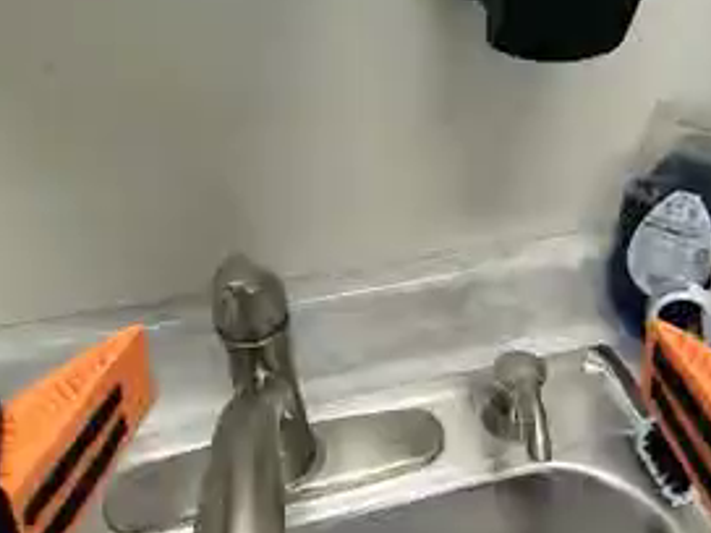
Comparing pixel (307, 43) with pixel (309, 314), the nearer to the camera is pixel (307, 43).
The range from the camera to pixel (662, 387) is 167 millimeters.
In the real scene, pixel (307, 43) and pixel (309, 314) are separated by 227 millimeters, point to point.
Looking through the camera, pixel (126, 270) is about 495 millimeters away.
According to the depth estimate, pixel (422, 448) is 508 millimeters from the camera.
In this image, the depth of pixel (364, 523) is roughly 487 millimeters.
